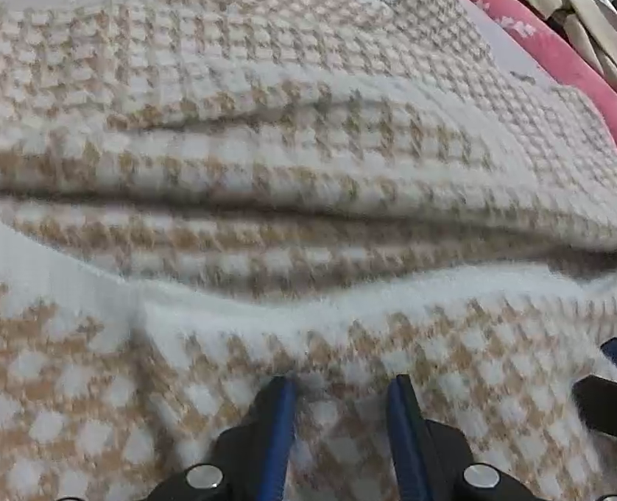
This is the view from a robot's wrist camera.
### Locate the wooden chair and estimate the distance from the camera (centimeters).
I can't see the wooden chair here.

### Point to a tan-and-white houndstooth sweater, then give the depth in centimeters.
[257, 120], 17 centimetres

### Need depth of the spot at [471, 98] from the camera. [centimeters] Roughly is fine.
Maybe 26 centimetres.

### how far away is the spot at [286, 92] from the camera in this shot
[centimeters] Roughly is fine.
Maybe 17 centimetres.

